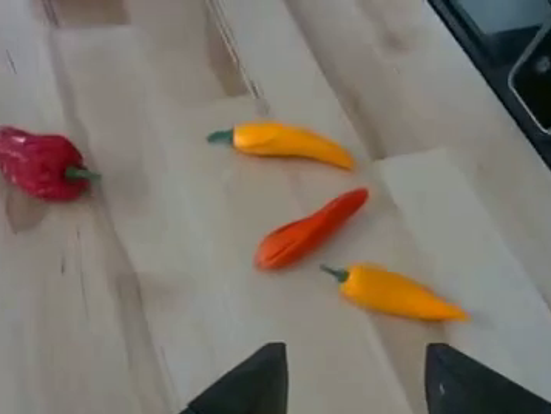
Distance between end-effector fingertips and the red pepper, in cm? A rough figure will do.
=> approximately 16 cm
